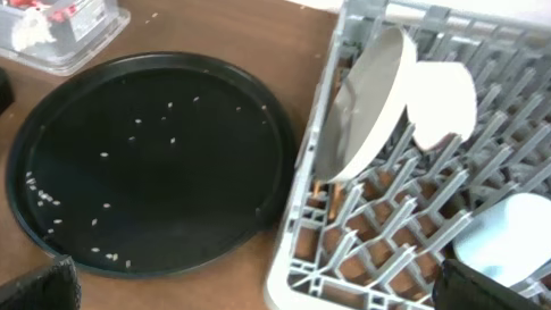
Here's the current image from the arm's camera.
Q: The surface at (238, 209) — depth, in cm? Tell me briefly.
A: The z-distance from the camera to the surface at (238, 209) is 44.8 cm.
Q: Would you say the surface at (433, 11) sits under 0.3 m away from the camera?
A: no
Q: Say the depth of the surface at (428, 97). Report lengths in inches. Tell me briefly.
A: The camera is separated from the surface at (428, 97) by 17.6 in.
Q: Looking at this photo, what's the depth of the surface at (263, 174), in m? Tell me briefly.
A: Seen from the camera, the surface at (263, 174) lies at a depth of 0.483 m.
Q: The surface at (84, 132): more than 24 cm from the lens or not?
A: yes
